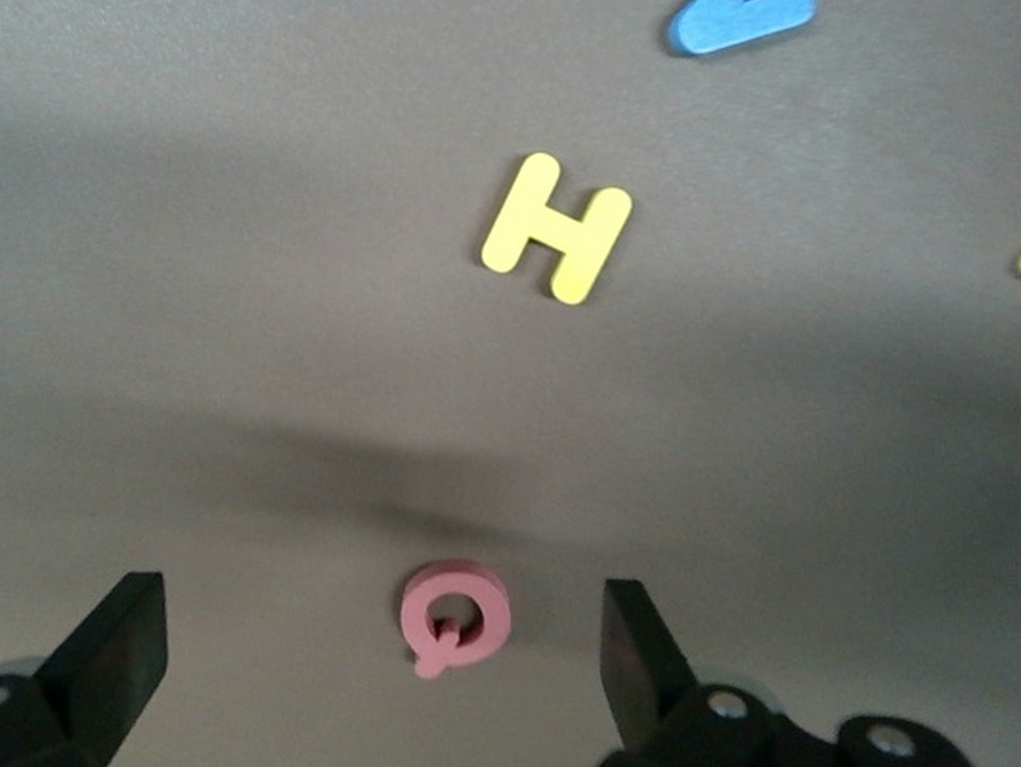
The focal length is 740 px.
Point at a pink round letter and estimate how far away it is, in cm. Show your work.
Pixel: (440, 647)
Endpoints: (402, 631), (507, 596)
Size in pixels = √((507 − 402)² + (631 − 596)²) = 111 px
Physical size ≈ 3.3 cm
Distance from the camera = focal length × physical size ÷ size in pixels = 740 × 3.3 ÷ 111 = 22.0 cm
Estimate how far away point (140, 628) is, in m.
0.137
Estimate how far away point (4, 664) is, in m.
0.234
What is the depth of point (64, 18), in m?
0.185
